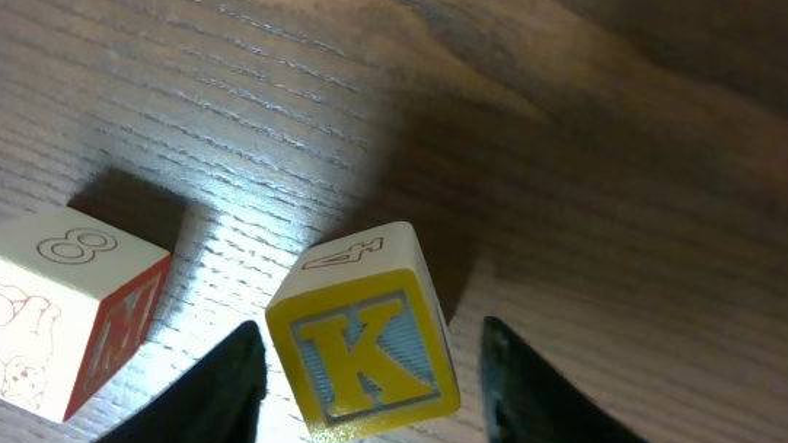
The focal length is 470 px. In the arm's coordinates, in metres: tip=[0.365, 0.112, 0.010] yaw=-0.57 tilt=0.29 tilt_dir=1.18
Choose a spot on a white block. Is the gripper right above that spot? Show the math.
White block: at (54, 277)
Going straight down, the gripper lands at: (361, 359)
Gap right in the image ≈ -0.058 m
Gap up in the image ≈ 0.018 m
Image right, in the arm's axes = (cos(yaw), sin(yaw)) = (cos(-0.57), sin(-0.57)) = (0.842, -0.540)
Image up, in the arm's axes = (-sin(yaw), cos(yaw)) = (0.540, 0.842)
Move = gap right · image right + gap up · image up = -0.058 · (0.842, -0.540) + 0.018 · (0.540, 0.842) = (-0.039, 0.046) m
Target = tip + move = (0.365, 0.112) + (-0.039, 0.046) = (0.326, 0.158) m
Distance to move = √((-0.039)² + 0.046²) = 0.060 m
Lined up (within 0.02 m)? 0.060 ≥ 0.02, so no
